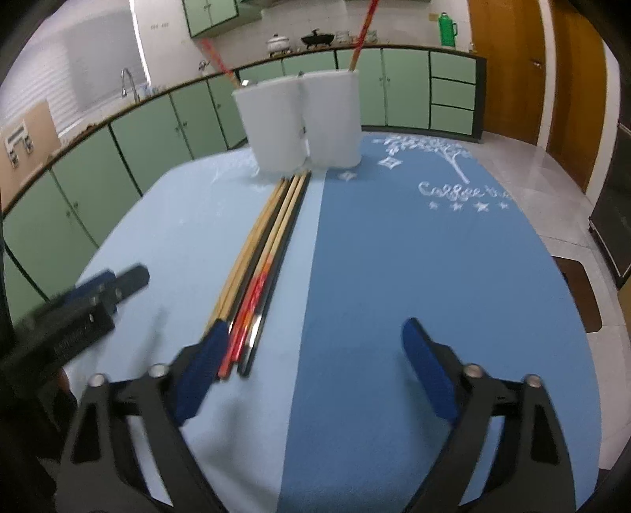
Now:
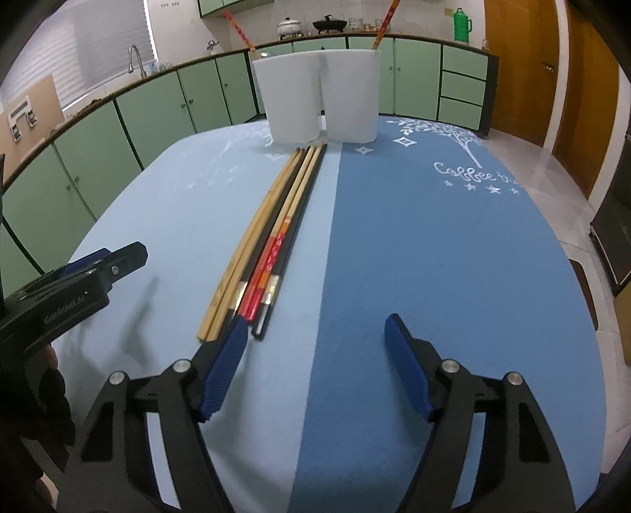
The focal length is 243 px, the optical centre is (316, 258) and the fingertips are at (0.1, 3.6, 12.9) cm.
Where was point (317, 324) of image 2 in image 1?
[297, 364]
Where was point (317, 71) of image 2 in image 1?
[297, 98]
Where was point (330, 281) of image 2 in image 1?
[310, 318]
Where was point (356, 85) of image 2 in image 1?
[336, 110]
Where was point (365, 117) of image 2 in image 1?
[348, 141]
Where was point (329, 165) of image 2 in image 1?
[313, 195]
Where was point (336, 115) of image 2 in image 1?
[319, 141]
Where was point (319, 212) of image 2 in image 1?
[302, 246]
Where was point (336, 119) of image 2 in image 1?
[319, 146]
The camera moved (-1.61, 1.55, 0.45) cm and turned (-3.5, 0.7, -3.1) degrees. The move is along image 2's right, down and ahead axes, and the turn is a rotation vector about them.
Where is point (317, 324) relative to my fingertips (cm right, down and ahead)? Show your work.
In image 1: (297, 364)
Lens distortion: small
Corrected for the turn = (297, 364) rotated by (3.5, -0.7, 3.1) degrees = (289, 346)
Disparity in x = 289 - 317 = -28 px
Pixels from centre = 289 - 316 = -27 px
Depth = (focal length * move right - pixels from centre * move ahead) / disparity = (243 * (-1.61) - (-27) * 0.45) / (-28) = (-391.23 - (-12.15)) / (-28) = -379.08 / (-28) = 13.5 cm
Right of the camera = (x - centre x) * depth / focal length = (317 - 316) * 13.5 / 243 = 0.1 cm
Down from the camera = (y - centre y) * depth / focal length = (324 - 258) * 13.5 / 243 = 3.7 cm
From the fingertips = (right, down, depth) - fingertips = (0.1, 3.7, 13.5) - (0.1, 3.6, 12.9) = (0.0, 0.1, 0.6) cm
Between the fingers? maybe
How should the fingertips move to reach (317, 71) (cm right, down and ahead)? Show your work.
In image 1: (297, 98)
Lens distortion: too large to triangulate
Estimated depth ~ 21.2 cm
Right of the camera ~ 0.1 cm
Down from the camera ~ -20.9 cm
From the fingertips = (right, down, depth) - fingertips = (0.1, -20.9, 21.2) - (0.1, 3.6, 12.9) = (0.0, -24.5, 8.3) cm
Between the fingers? no
